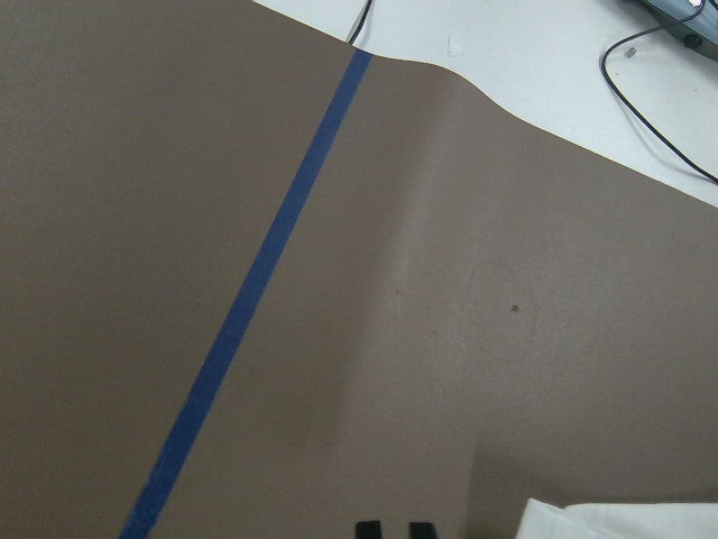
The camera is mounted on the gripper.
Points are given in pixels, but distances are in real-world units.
- Could you work out the distance between the spot at pixel 328,240 and the spot at pixel 319,69?
- approx. 10.5 cm
- Compared to the spot at pixel 235,464, how much farther from the lens is the spot at pixel 319,69?
- approx. 8.4 cm
- Is the spot at pixel 9,335 more remote from the camera than the spot at pixel 328,240? Return a boolean.
- false
- Which one is more distant from the lens: the spot at pixel 524,146 or the spot at pixel 49,355?
- the spot at pixel 524,146
- I want to know how far the spot at pixel 18,347 is from the camera.
- approx. 20.4 cm
- If you stretched a string from the spot at pixel 18,347 straight to the spot at pixel 524,146, how long would it be?
- approx. 26.8 cm
